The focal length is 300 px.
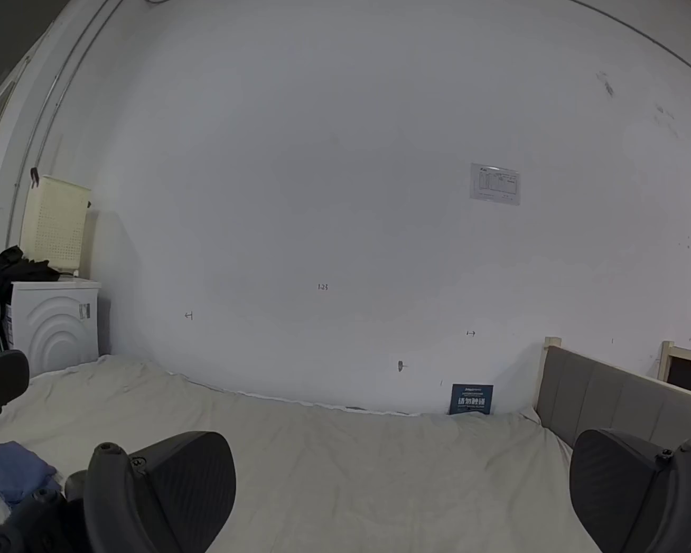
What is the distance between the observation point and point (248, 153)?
4.199ft

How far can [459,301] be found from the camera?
111.7cm

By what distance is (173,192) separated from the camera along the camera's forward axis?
1340 millimetres

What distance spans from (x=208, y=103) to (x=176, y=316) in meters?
1.075

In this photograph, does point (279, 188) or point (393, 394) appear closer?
point (393, 394)

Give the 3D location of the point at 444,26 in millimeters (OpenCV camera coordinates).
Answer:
(444, -1350, 1176)

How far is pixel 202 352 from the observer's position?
4.175 feet

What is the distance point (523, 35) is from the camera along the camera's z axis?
1.111 m

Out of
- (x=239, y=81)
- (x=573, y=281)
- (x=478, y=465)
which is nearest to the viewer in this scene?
(x=478, y=465)

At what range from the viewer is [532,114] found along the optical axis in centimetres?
109.6

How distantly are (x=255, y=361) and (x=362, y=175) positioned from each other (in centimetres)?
89.3

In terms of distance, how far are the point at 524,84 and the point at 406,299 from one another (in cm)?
122.2

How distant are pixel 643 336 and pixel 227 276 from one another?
6.619ft

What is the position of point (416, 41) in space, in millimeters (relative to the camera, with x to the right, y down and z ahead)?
(290, -1198, 1192)

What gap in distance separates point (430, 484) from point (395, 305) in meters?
0.691

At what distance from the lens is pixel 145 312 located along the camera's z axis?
134.1cm

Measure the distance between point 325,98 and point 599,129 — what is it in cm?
139.6

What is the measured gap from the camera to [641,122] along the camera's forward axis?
3.227ft

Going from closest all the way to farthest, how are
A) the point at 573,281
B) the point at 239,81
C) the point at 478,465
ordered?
the point at 478,465, the point at 573,281, the point at 239,81

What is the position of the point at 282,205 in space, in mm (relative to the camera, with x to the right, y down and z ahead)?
(-272, -296, 1241)

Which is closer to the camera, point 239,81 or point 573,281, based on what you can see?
point 573,281

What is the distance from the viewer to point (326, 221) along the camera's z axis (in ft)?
3.969
